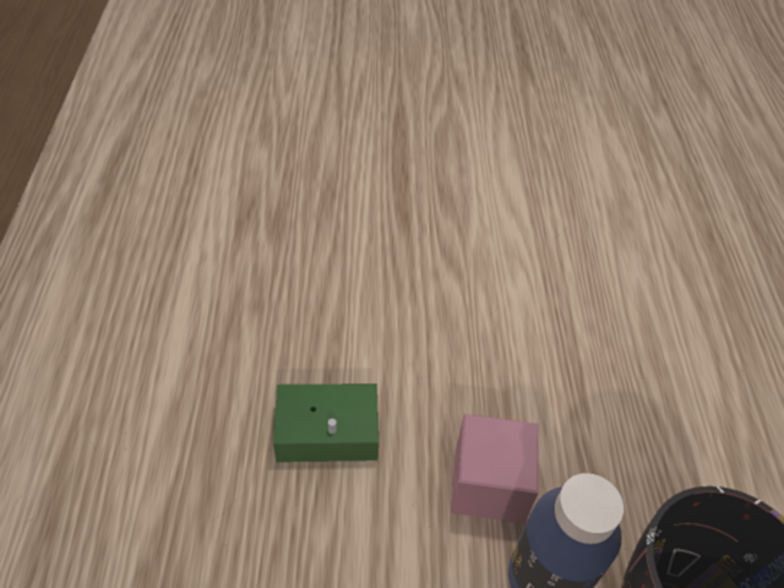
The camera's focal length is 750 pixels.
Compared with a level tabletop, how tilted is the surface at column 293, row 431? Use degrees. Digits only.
0
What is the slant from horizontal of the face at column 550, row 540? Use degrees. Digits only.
64
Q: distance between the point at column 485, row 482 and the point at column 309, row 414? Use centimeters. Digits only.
11.8
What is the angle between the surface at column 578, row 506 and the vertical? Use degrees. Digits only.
90
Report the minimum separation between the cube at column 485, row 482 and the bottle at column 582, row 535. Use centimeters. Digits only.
1.0
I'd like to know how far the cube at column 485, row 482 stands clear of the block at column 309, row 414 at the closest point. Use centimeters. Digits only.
4.9
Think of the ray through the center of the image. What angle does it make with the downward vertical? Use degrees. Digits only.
39
